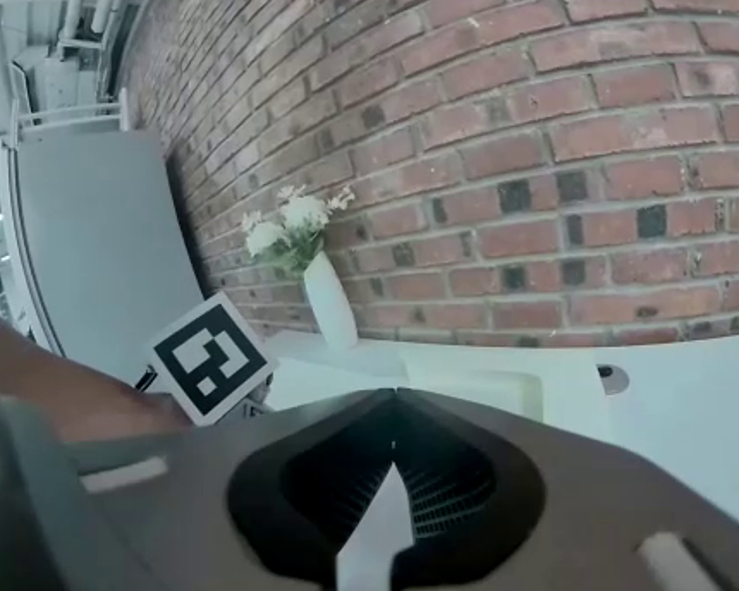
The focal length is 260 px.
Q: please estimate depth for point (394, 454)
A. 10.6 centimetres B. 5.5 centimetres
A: A. 10.6 centimetres
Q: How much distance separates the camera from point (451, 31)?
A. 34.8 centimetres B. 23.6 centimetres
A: B. 23.6 centimetres
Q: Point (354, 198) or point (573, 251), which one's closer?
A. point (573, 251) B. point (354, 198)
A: A. point (573, 251)
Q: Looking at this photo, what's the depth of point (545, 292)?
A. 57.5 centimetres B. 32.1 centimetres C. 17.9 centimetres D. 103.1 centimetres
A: B. 32.1 centimetres
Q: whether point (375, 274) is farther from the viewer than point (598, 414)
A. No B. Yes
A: B. Yes
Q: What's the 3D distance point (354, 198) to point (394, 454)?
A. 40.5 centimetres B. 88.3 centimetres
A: A. 40.5 centimetres
